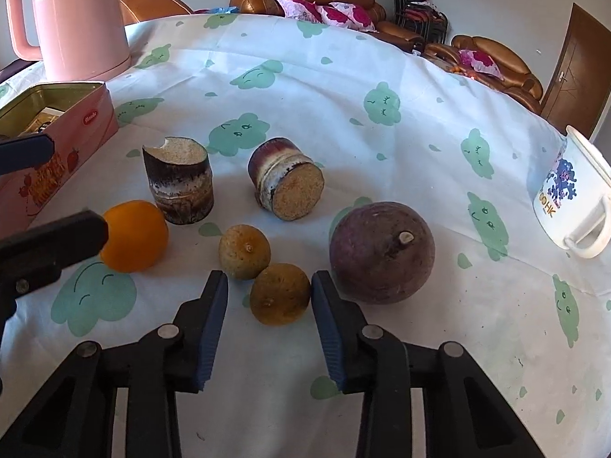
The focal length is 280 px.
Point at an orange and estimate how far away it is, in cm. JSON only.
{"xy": [136, 243], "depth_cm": 11.6}
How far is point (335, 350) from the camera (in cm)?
7.5
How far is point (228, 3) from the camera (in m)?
2.108
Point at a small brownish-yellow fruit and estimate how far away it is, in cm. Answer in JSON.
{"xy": [280, 290], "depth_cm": 11.3}
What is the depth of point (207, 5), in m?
2.026
